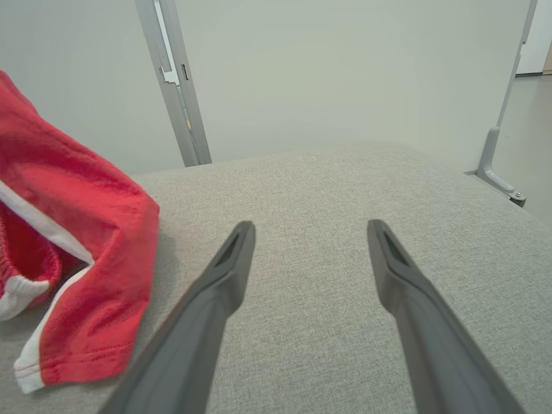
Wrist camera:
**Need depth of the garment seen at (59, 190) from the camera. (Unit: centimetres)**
21.3 centimetres.

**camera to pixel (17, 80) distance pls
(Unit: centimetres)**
64.5 centimetres.

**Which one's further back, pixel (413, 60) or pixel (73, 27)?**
Pixel (413, 60).

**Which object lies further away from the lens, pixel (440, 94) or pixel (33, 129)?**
Pixel (440, 94).

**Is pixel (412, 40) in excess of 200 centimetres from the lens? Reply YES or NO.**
NO.

